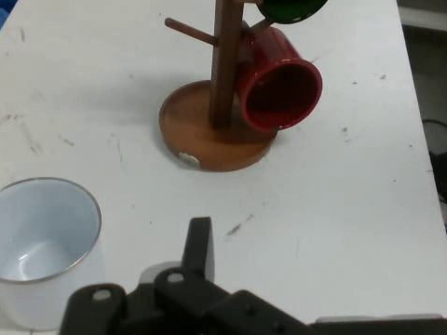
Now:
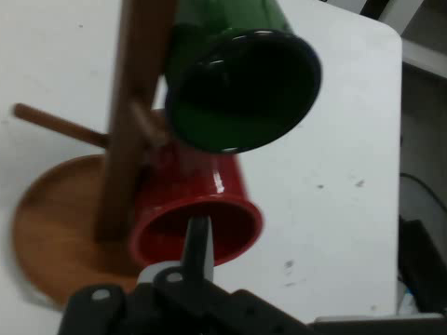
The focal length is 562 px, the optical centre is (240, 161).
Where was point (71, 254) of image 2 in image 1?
[200, 137]
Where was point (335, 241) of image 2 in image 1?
[373, 113]
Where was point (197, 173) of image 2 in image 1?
[272, 50]
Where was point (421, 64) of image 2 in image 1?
[421, 23]
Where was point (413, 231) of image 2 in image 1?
[445, 161]
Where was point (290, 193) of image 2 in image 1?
[333, 90]
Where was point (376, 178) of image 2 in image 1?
[394, 72]
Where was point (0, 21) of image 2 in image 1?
[108, 21]
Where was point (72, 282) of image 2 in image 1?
[205, 151]
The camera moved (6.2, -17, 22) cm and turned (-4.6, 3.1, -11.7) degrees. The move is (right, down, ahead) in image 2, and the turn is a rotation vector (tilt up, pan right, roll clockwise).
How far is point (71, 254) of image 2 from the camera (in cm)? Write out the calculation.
In image 1: (200, 137)
Lens distortion: small
Without the rotation = (200, 137) rotated by (4.6, -3.1, 11.7) degrees = (179, 81)
Shift in y = 81 - 254 = -173 px
Pixels from centre = 81 - 161 = -80 px
Depth = (focal length * move down - pixels from centre * move ahead) / shift = (562 * (-17) - (-80) * 22) / (-173) = (-9554 - (-1760)) / (-173) = -7794 / (-173) = 45.1 cm
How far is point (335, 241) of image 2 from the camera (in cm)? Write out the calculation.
In image 1: (373, 113)
Lens distortion: small
Without the rotation = (373, 113) rotated by (4.6, -3.1, 11.7) degrees = (354, 93)
Shift in y = 93 - 241 = -148 px
Pixels from centre = 93 - 161 = -68 px
Depth = (focal length * move down - pixels from centre * move ahead) / shift = (562 * (-17) - (-68) * 22) / (-148) = (-9554 - (-1496)) / (-148) = -8058 / (-148) = 54.4 cm
